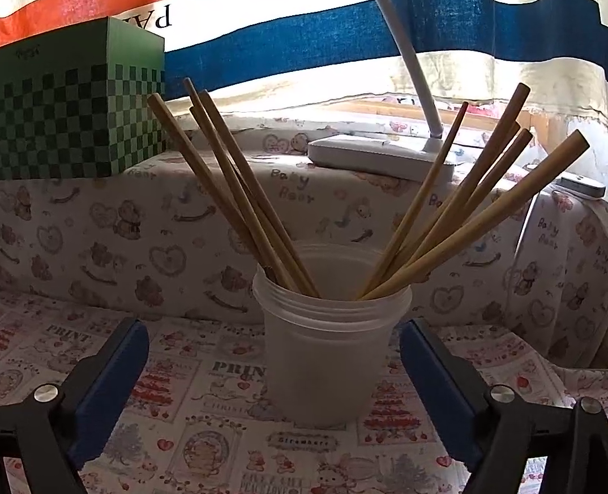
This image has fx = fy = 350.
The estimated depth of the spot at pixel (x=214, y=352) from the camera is 28.0 cm.
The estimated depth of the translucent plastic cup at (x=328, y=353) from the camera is 18.5 cm.
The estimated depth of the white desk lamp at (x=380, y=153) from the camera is 27.1 cm.
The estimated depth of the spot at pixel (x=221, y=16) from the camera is 32.2 cm.
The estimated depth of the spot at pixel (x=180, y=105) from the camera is 35.3 cm.
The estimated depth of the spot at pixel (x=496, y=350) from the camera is 28.6 cm.
